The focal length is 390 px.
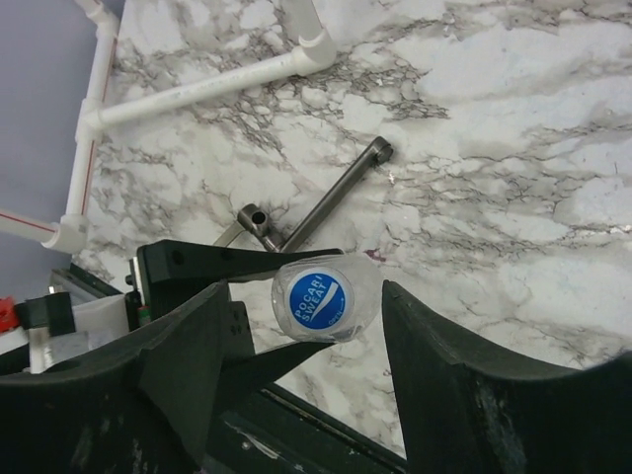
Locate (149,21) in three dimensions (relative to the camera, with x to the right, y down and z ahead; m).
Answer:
(-0.263, -0.340, 0.594)

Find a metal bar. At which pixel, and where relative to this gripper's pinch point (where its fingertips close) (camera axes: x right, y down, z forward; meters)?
(331, 193), offset (0.020, -0.073, 0.296)

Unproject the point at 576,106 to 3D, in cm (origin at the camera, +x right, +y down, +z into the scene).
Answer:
(24.5, -12.7, 36.5)

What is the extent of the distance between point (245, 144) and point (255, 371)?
0.376 meters

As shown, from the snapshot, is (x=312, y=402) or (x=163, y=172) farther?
(x=163, y=172)

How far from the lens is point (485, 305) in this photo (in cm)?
40.2

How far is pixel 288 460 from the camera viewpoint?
1.655 ft

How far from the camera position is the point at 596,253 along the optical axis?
1.182 ft

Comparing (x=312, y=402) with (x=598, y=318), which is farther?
(x=312, y=402)

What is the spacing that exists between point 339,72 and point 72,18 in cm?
45.2

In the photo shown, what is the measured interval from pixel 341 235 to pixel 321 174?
0.261 feet

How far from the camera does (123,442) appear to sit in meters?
0.068

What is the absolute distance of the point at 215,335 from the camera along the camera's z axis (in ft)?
0.418

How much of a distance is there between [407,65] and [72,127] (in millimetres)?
554

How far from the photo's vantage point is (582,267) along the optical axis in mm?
365

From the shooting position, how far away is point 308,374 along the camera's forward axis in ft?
1.614

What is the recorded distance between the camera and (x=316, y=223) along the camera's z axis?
0.466 m

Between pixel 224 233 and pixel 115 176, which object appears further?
pixel 115 176

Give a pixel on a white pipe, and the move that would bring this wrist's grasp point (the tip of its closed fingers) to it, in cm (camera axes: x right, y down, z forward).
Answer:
(197, 89), offset (-15.1, -21.5, 35.0)
